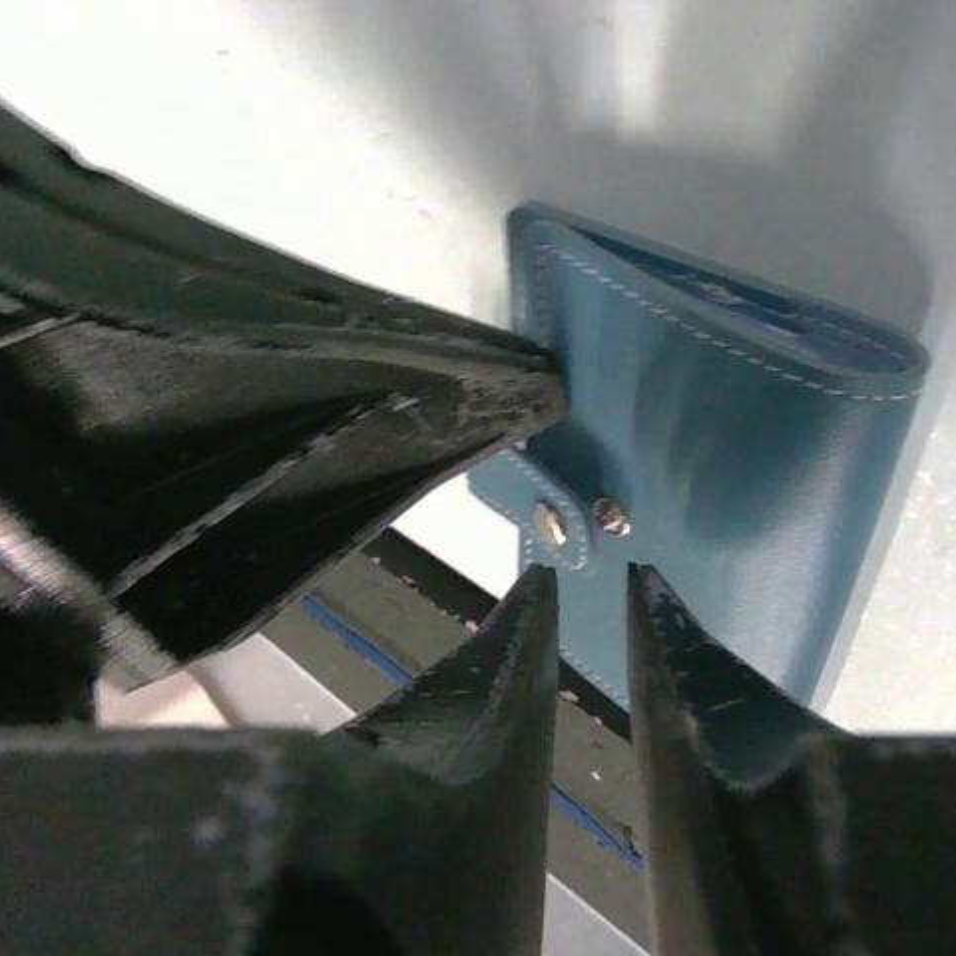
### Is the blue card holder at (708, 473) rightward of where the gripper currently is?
Yes

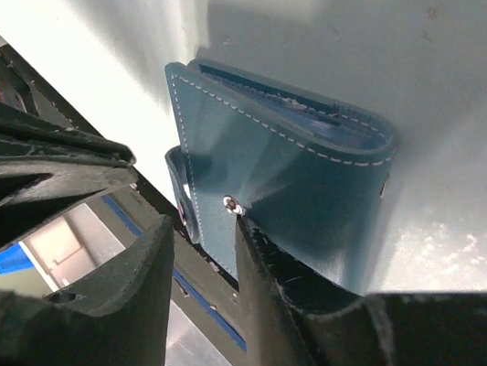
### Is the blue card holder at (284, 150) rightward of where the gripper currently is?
Yes

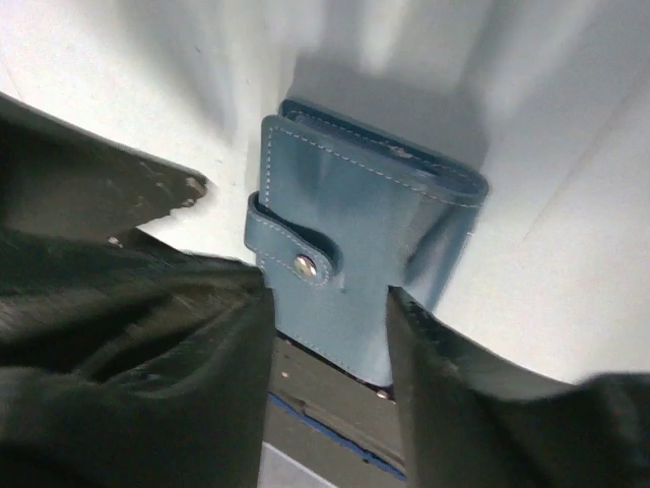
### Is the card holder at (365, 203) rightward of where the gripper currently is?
Yes

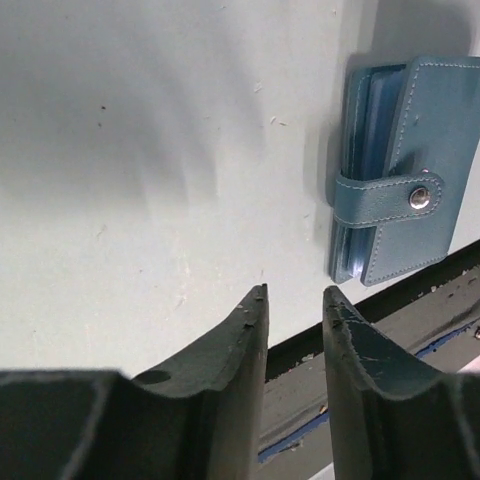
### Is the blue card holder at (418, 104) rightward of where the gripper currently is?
Yes

